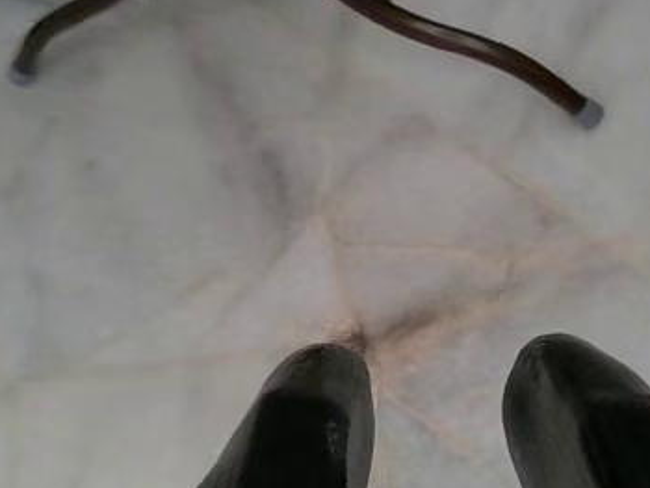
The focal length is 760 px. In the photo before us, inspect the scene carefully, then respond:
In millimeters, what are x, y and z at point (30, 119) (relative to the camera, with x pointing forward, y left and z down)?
(938, 344, -143)

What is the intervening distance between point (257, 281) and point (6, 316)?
0.295 m

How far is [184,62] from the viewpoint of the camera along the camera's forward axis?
0.916m

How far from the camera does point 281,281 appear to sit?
785mm

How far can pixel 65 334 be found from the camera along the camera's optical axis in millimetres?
837

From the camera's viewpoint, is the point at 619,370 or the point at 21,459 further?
the point at 21,459

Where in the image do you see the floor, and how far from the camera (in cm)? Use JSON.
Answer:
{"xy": [30, 244], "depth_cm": 88.8}

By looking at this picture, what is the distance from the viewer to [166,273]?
0.829m

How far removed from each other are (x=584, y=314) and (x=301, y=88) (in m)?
0.397

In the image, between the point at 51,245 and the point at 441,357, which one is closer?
the point at 441,357

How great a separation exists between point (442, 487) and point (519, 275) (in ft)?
0.704

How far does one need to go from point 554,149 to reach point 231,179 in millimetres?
345

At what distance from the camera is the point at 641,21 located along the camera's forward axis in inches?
32.42

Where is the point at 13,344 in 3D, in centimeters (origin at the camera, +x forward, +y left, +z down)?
(85.1, 34.0, 11.2)

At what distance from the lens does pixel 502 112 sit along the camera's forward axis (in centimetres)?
79.2

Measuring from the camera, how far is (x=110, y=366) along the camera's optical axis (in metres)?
0.806

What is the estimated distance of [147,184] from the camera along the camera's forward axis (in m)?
0.876

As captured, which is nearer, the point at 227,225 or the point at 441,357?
the point at 441,357
